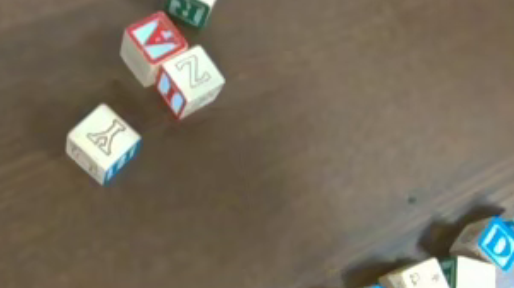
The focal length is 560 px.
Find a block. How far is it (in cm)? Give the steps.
Position in the image: (105, 140)
Edge pixels: (81, 121), (125, 166)
Span in pixels = sqrt((125 - 81)^2 + (166 - 121)^2) = 63 px
Actual span: about 3.6 cm
Distance from the camera = focal length * actual span / span in pixels = 560 * 3.6 / 63 = 32.0 cm
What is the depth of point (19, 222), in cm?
32.2
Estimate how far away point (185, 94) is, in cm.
34.2
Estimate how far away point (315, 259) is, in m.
0.370
